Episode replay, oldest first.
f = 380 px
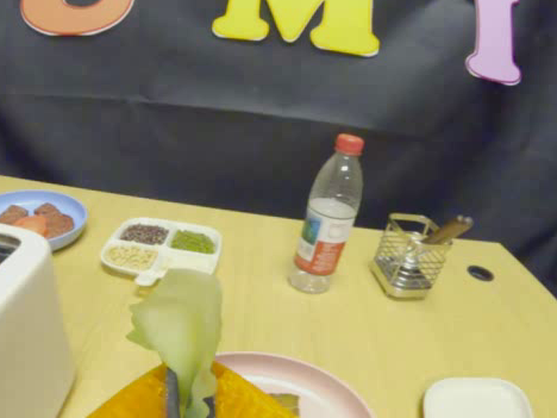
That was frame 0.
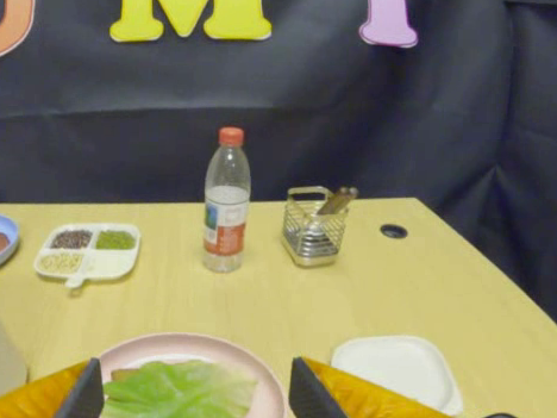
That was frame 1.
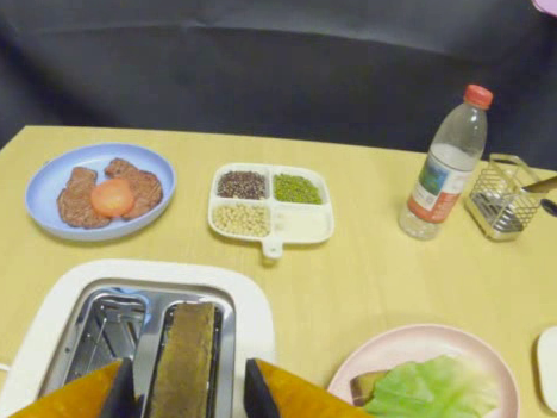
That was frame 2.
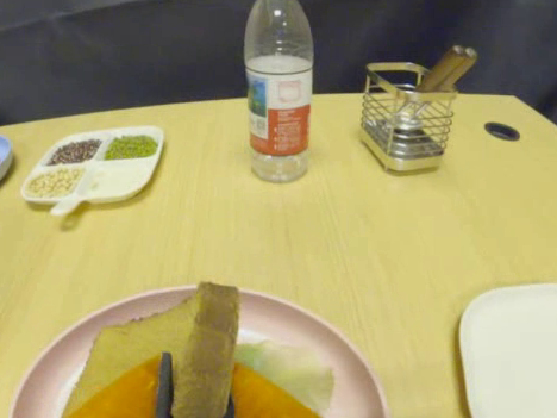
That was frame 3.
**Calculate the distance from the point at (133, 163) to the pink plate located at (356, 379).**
Roughly 338 mm

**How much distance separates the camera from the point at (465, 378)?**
Roughly 208 mm

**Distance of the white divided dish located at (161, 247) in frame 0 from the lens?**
Roughly 512 mm

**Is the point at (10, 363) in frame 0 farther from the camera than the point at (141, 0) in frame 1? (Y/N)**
N

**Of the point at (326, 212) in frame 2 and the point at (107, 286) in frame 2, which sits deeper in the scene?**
The point at (326, 212) in frame 2

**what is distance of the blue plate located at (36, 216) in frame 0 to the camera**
Roughly 484 mm

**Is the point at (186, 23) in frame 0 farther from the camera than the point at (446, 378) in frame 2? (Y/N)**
Y

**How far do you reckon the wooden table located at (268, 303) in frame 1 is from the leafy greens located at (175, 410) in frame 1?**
Roughly 247 mm

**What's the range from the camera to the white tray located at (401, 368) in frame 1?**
Roughly 401 mm

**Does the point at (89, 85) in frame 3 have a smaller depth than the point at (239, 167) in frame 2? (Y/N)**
N

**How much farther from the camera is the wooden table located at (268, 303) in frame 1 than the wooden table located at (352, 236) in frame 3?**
176 mm

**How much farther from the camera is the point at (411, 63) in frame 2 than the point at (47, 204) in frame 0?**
178 mm

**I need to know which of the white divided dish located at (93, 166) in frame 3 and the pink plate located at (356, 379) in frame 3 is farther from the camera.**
The white divided dish

